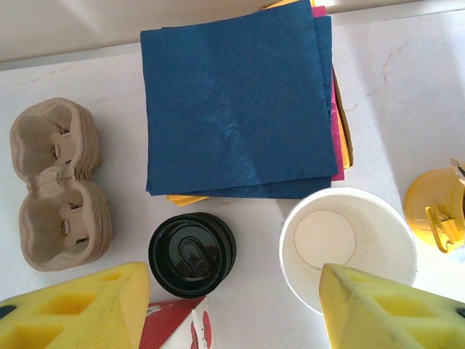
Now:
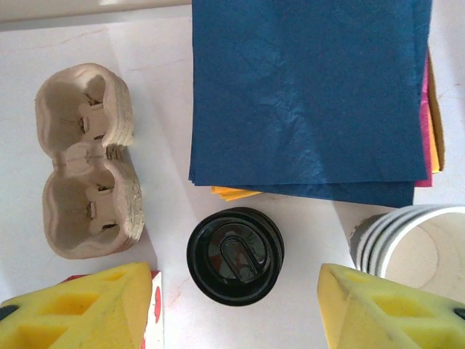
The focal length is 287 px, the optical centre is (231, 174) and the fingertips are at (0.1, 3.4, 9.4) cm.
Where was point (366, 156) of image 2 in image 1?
[289, 159]
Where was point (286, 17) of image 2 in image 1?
[219, 50]
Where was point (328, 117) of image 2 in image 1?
[258, 129]
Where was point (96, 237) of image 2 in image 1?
[69, 250]
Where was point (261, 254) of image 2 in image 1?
[213, 250]
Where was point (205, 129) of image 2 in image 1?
[158, 146]
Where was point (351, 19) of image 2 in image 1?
[271, 49]
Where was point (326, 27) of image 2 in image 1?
[252, 56]
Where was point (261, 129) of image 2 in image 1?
[204, 143]
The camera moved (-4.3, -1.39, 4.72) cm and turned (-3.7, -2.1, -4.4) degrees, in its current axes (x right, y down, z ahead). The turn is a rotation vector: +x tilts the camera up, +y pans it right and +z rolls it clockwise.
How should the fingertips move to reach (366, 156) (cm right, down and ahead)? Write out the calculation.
Match in image 1: (289, 159)
Lens distortion: small
Without the rotation = (289, 159) rotated by (3.7, 2.1, 4.4) degrees = (302, 145)
Disparity in x = 302 - 366 = -64 px
Pixels from centre = 302 - 231 = 71 px
Depth = (focal length * move right - pixels from centre * move ahead) / disparity = (287 * (-4.3) - 71 * 4.72) / (-64) = (-1234.1 - 335.12) / (-64) = -1569.22 / (-64) = 24.5 cm
Right of the camera = (x - centre x) * depth / focal length = (366 - 231) * 24.5 / 287 = 11.5 cm
Down from the camera = (y - centre y) * depth / focal length = (156 - 174) * 24.5 / 287 = -1.5 cm
Offset = (right, down, depth) - fingertips = (11.5, -1.5, 24.5) - (0.1, 3.4, 9.4) = (11.4, -4.9, 15.1) cm
Between the fingers? no
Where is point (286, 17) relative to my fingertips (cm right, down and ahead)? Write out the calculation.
Match in image 1: (219, 50)
Lens distortion: small
Without the rotation = (219, 50) rotated by (3.7, 2.1, 4.4) degrees = (240, 27)
Disparity in x = 240 - 286 = -46 px
Pixels from centre = 240 - 231 = 9 px
Depth = (focal length * move right - pixels from centre * move ahead) / disparity = (287 * (-4.3) - 9 * 4.72) / (-46) = (-1234.1 - 42.48) / (-46) = -1276.58 / (-46) = 27.8 cm
Right of the camera: about 5.4 cm
Down from the camera: about -15.3 cm
Offset = (right, down, depth) - fingertips = (5.4, -15.3, 27.8) - (0.1, 3.4, 9.4) = (5.3, -18.7, 18.4) cm
Between the fingers? no
